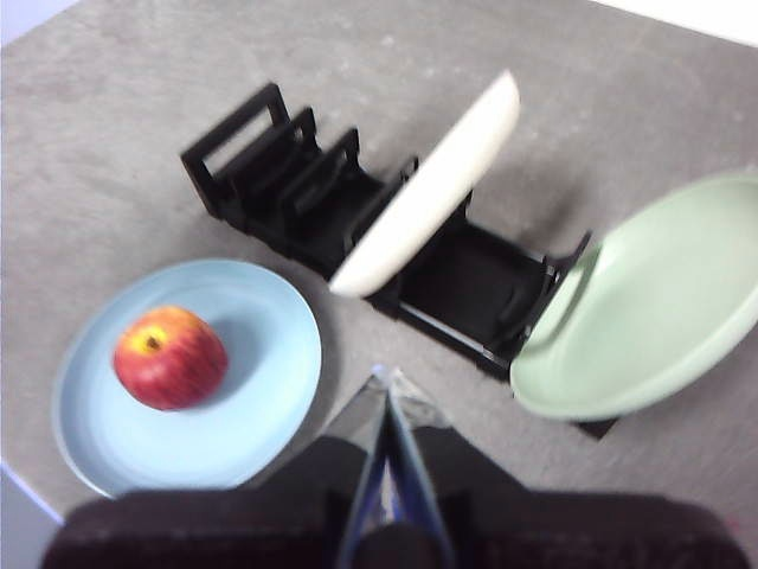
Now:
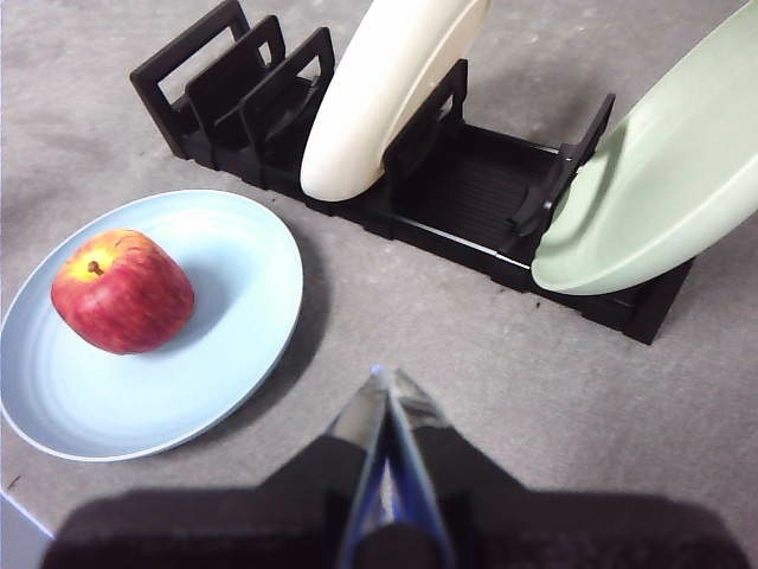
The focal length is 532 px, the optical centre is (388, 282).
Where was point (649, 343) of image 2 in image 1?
[600, 437]
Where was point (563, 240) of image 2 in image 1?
[538, 342]
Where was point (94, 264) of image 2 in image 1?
[151, 341]
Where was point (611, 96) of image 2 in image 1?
[589, 231]
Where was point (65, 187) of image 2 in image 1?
[109, 235]
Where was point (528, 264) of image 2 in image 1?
[508, 366]
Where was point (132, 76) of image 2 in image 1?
[180, 152]
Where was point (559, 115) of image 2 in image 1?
[548, 216]
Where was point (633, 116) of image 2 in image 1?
[606, 243]
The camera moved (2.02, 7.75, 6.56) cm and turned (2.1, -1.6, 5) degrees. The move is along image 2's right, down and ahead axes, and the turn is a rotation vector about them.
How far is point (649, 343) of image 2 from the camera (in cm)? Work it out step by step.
Match in image 1: (600, 437)
Lens distortion: small
Without the rotation = (600, 437) rotated by (-2.1, 1.6, -5) degrees = (634, 440)
Disparity in y = 440 - 343 = 97 px
Pixels from centre = 440 - 282 = 158 px
Depth = (focal length × move down - pixels from centre × move ahead) / disparity = (532 × 7.75 - 158 × 6.56) / 97 = (4123 - 1036.48) / 97 = 3086.52 / 97 = 31.8 cm
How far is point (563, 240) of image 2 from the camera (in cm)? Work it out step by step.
Match in image 1: (538, 342)
Lens distortion: small
Without the rotation = (538, 342) rotated by (-2.1, 1.6, -5) degrees = (560, 348)
Disparity in y = 348 - 240 = 108 px
Pixels from centre = 348 - 282 = 66 px
Depth = (focal length × move down - pixels from centre × move ahead) / disparity = (532 × 7.75 - 66 × 6.56) / 108 = (4123 - 432.96) / 108 = 3690.04 / 108 = 34.2 cm
